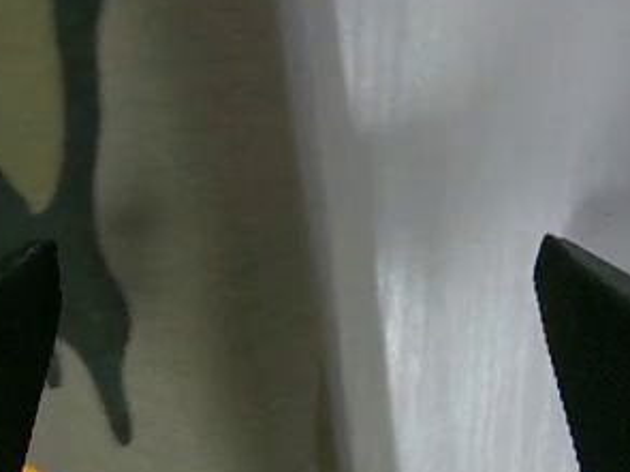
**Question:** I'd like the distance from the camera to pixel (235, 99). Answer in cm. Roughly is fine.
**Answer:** ~16 cm

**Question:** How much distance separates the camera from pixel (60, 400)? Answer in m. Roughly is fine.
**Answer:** ~0.20 m

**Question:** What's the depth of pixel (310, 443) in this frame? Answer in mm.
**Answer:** ~185 mm

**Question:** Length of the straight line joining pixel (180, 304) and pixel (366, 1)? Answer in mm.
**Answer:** ~72 mm

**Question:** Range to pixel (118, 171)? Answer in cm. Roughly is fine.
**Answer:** ~17 cm

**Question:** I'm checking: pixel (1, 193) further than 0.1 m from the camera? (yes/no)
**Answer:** yes

